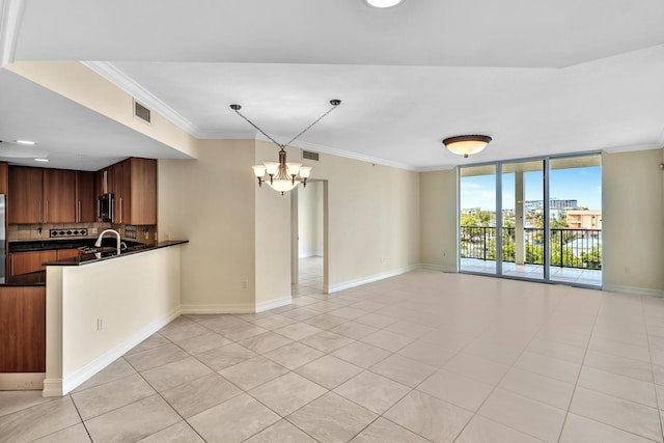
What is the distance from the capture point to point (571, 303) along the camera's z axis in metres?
5.26

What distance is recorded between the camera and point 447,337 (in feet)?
12.6

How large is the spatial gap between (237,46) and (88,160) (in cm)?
472

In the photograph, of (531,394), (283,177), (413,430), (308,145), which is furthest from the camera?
(308,145)

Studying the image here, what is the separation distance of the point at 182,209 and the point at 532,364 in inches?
185

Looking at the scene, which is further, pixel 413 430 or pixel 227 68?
pixel 227 68

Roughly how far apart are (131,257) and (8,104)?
1.81 meters

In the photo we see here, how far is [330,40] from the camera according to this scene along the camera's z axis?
1568mm

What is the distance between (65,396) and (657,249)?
864 cm

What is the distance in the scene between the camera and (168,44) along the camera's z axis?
5.20ft

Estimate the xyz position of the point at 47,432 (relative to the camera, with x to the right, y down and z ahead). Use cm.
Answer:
(-195, 144, 217)

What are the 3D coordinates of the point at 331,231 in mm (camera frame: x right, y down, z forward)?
(-10, 195, 5969)

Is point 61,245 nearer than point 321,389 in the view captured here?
No

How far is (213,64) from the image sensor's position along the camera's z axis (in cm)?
258

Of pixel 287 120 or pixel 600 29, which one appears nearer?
pixel 600 29

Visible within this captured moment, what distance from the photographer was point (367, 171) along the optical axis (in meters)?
6.82

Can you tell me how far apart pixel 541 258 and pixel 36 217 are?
10472 mm

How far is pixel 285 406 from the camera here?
8.07 feet

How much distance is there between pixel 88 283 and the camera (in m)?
2.99

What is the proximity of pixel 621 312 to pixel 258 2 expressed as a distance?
6208 mm

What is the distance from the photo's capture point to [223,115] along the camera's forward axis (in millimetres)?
3877

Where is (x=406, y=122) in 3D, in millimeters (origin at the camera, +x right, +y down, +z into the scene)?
(1005, -1335, 4293)

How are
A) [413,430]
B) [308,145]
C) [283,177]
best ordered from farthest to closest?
[308,145] > [283,177] > [413,430]
